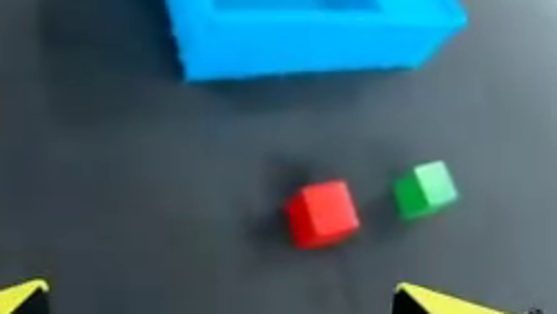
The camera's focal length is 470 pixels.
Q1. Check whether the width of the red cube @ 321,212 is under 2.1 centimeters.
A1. no

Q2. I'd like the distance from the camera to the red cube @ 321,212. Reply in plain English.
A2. About 27 centimeters.

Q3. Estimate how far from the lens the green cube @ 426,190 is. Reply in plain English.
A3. It's roughly 30 centimeters from the lens.

